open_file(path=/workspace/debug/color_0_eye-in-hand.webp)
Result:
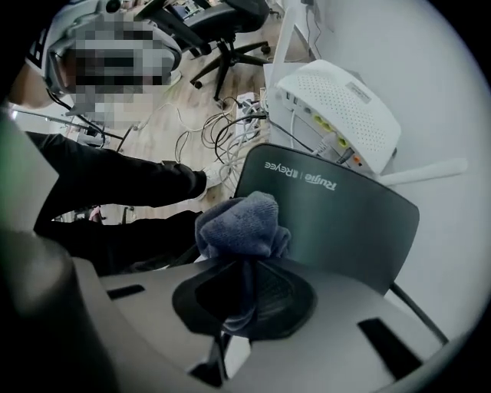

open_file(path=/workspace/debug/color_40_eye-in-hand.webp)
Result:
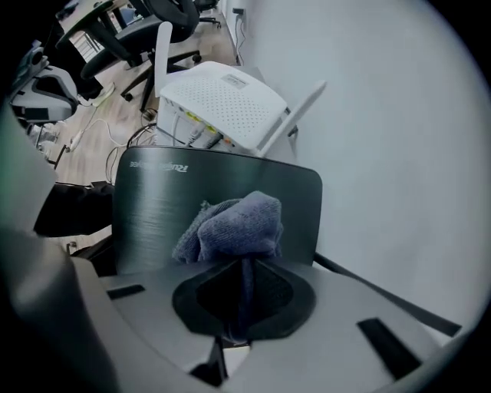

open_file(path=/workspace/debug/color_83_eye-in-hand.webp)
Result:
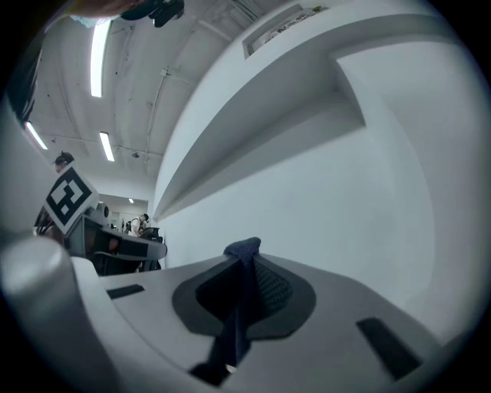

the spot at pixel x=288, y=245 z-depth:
27.9 centimeters.
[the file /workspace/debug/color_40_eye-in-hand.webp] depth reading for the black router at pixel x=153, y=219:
9.7 centimeters.
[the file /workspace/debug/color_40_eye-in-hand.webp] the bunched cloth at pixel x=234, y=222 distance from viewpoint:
9.4 centimeters.
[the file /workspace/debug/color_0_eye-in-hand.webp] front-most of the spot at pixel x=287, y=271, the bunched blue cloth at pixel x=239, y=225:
The spot at pixel x=287, y=271.
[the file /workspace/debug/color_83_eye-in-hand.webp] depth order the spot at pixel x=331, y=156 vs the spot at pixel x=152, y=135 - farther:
The spot at pixel x=152, y=135.
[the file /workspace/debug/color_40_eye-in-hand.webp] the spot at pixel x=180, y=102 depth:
12.0 centimeters.
